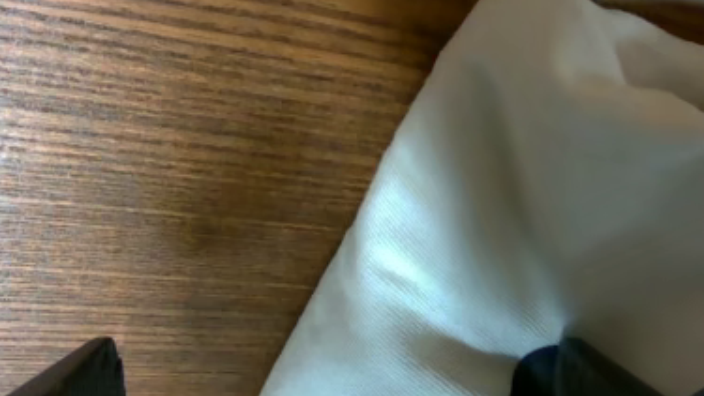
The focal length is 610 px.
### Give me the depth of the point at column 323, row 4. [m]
0.093 m

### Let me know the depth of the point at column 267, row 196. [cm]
11.1 cm

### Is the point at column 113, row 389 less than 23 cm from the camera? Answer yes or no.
yes

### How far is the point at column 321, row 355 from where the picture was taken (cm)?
12.6 cm

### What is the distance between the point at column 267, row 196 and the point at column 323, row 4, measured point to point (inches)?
1.4 in

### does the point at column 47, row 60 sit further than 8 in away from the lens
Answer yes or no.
no

